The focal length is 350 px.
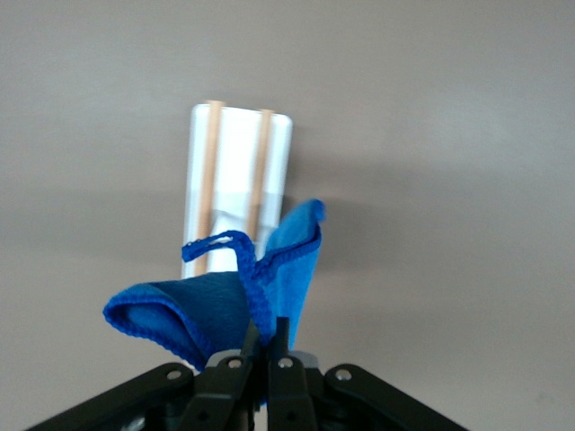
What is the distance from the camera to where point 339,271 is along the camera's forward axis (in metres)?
0.452

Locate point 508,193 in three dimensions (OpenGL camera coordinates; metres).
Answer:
(0.285, 0.034, -0.452)

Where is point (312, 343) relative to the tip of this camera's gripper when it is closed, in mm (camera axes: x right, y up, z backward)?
(40, -107, -308)

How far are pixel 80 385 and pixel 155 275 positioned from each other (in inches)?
7.35

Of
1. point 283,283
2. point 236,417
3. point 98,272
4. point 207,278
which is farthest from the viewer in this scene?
point 98,272

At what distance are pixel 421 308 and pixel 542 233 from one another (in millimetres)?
193

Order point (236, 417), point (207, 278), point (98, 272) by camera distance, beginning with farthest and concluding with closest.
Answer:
point (98, 272) > point (207, 278) > point (236, 417)

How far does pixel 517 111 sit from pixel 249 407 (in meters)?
0.471

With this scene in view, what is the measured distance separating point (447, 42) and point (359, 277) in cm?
30.1

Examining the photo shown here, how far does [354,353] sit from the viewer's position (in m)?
0.483

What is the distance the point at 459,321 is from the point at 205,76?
0.462 metres

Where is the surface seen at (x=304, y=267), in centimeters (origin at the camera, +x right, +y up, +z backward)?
(0.7, -2.6, -18.9)

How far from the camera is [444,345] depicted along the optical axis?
0.496 metres

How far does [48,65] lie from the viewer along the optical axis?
0.364 metres

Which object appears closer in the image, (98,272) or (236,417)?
(236,417)

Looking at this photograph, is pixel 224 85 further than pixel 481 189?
No

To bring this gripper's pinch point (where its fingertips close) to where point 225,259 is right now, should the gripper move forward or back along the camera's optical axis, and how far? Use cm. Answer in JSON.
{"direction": "forward", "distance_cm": 21.3}

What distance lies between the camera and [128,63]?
1.217ft

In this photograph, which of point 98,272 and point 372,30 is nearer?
point 372,30

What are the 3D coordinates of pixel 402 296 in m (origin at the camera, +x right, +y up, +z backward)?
(0.151, -0.105, -0.471)

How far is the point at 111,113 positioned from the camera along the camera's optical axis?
381 mm

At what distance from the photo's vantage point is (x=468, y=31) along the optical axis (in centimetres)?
39.9

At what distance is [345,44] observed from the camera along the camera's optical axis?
38.9 cm

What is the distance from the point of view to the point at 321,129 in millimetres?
408

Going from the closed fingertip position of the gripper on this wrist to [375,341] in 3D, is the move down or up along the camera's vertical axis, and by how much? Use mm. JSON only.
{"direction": "down", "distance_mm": 108}

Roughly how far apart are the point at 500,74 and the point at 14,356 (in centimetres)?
69.2

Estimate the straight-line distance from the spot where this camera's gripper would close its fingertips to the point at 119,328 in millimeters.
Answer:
72
